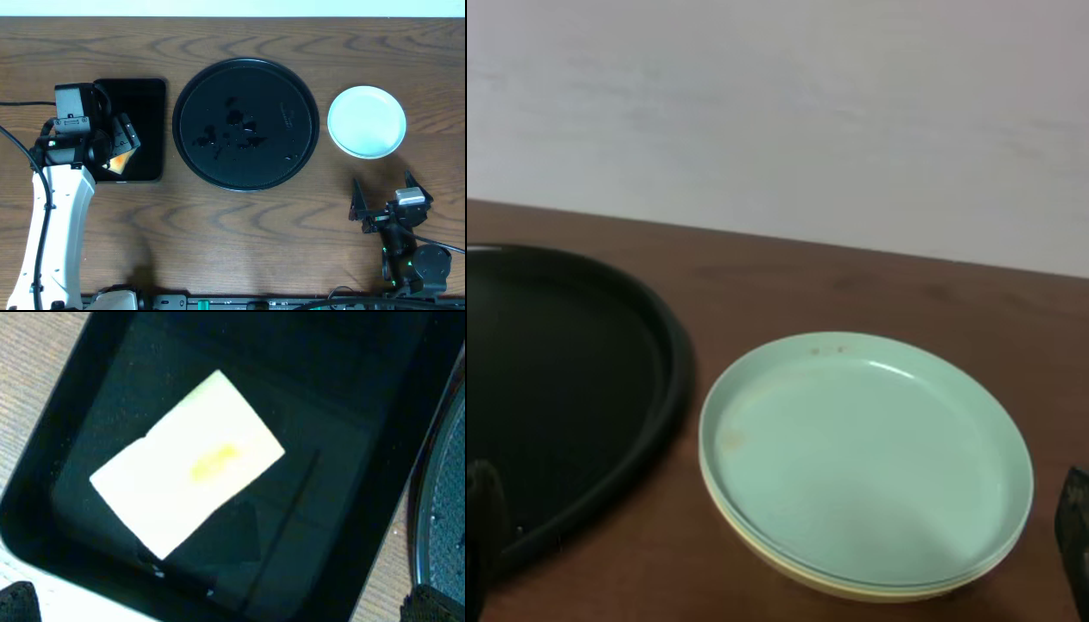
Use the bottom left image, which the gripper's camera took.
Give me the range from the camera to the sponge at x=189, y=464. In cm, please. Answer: 22.3 centimeters
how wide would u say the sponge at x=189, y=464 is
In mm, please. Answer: 55 millimeters
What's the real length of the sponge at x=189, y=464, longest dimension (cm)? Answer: 8.9 centimeters
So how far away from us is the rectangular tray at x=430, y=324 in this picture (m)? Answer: 0.269 meters
